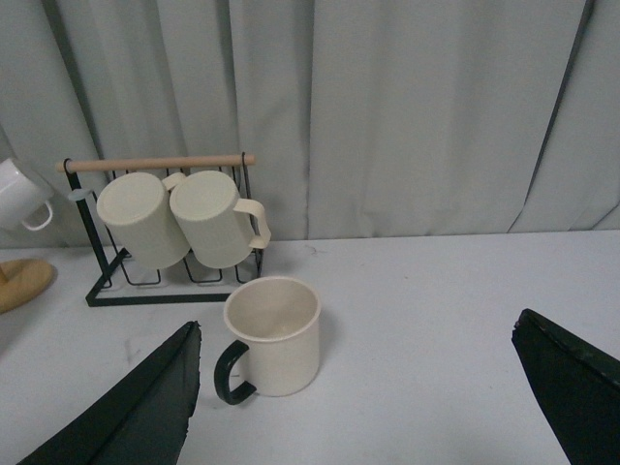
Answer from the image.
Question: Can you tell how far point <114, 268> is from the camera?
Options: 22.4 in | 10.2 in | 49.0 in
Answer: 22.4 in

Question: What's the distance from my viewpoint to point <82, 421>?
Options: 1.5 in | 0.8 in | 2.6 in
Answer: 2.6 in

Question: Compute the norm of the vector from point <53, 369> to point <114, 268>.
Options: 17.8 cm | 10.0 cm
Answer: 17.8 cm

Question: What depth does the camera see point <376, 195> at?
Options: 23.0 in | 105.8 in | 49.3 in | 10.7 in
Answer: 23.0 in

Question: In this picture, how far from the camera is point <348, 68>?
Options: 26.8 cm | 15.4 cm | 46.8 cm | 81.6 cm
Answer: 46.8 cm

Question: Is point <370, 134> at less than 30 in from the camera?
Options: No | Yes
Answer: Yes

